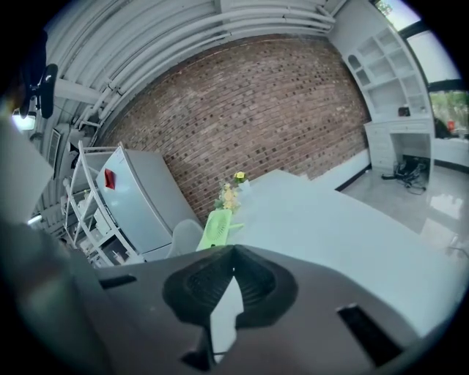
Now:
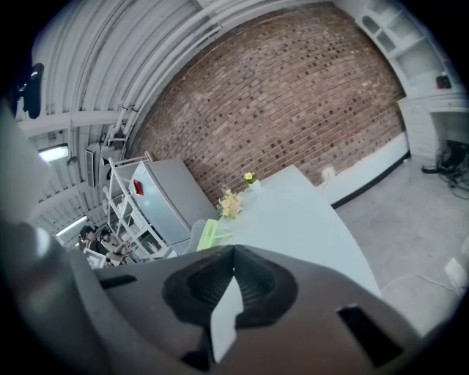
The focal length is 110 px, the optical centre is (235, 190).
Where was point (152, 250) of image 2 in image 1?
[118, 260]
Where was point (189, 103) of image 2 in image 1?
[180, 98]
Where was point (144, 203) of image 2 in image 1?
[112, 202]
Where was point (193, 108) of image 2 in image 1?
[184, 104]
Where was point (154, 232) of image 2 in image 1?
[122, 237]
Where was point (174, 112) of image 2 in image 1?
[161, 104]
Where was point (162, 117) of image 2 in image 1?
[146, 107]
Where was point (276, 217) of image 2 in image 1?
[286, 204]
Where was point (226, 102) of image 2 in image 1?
[219, 104]
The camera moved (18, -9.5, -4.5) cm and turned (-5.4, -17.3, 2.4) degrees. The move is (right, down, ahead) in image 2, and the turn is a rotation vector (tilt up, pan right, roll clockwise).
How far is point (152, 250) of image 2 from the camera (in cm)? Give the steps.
In image 1: (118, 260)
Lens distortion: too large to triangulate
Estimated depth ≈ 140.7 cm
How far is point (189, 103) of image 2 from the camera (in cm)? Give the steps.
In image 1: (180, 98)
Lens distortion: too large to triangulate
Estimated depth ≈ 109.6 cm
